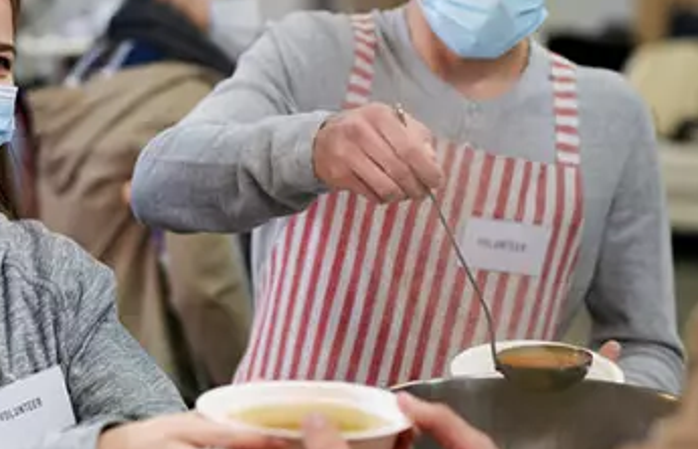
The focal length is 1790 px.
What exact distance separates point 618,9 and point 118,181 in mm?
7861

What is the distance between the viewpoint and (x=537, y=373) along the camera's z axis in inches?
58.4

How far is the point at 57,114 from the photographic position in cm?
305

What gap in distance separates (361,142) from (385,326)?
32 centimetres

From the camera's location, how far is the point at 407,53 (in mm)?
1889

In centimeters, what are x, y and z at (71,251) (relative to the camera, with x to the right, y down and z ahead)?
(-26, 3, 168)

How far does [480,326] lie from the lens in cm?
179

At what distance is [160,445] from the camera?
1.21 meters

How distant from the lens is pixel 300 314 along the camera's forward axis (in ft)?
6.14

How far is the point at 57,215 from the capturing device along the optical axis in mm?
2565

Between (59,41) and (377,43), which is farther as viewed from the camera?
(59,41)

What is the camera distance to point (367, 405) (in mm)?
1315

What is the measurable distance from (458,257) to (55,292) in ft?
1.43

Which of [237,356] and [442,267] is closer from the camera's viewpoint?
[442,267]

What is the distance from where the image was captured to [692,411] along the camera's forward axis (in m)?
0.97

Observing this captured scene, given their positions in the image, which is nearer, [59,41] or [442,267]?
[442,267]

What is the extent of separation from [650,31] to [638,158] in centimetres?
846

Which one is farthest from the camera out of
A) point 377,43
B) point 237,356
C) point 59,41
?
point 59,41

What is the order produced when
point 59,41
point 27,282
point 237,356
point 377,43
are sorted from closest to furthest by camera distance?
point 27,282
point 377,43
point 237,356
point 59,41

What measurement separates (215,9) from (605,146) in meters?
1.54

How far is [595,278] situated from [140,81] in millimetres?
1139

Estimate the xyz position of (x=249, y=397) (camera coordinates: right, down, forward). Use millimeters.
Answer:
(-71, 124, 1295)

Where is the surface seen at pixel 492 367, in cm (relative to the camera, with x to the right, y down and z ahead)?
(13, 12, 158)
